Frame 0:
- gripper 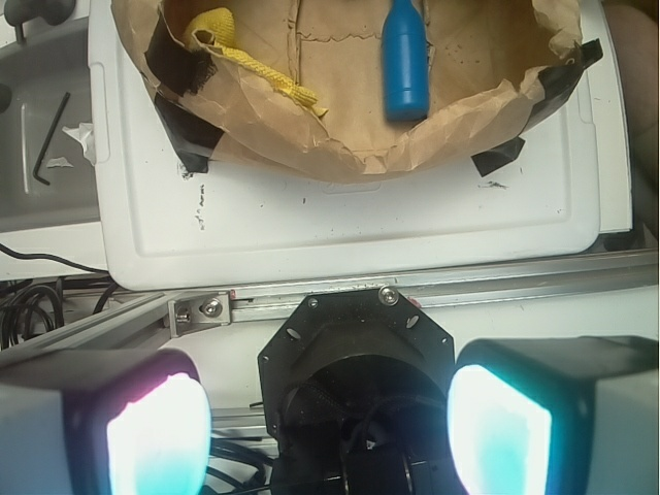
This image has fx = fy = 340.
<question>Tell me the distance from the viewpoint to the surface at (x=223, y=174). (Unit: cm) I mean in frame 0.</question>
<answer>Estimated at 29.9 cm.</answer>
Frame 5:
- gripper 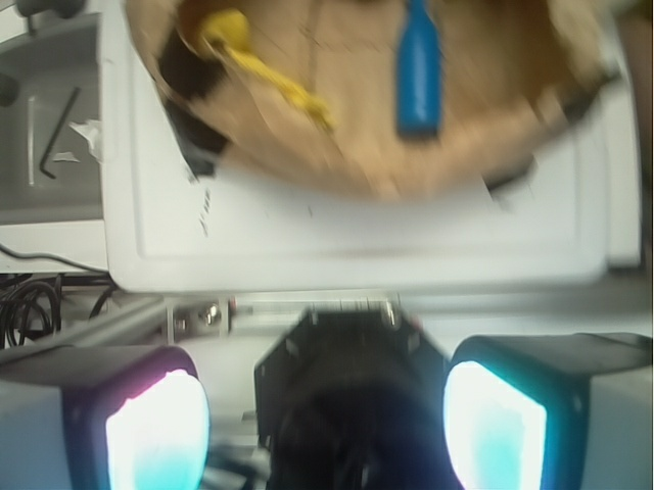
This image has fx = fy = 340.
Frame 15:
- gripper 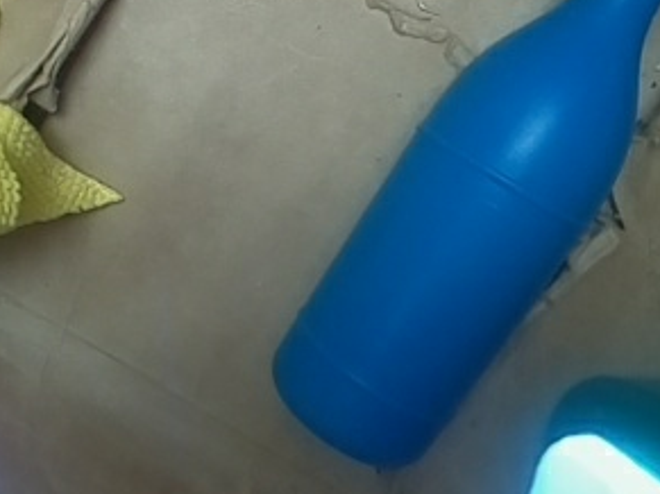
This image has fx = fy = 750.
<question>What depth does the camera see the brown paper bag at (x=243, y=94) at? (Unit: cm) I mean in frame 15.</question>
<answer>It's roughly 14.1 cm from the lens.</answer>
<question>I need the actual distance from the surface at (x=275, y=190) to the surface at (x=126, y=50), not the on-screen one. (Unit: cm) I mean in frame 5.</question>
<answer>~19.5 cm</answer>
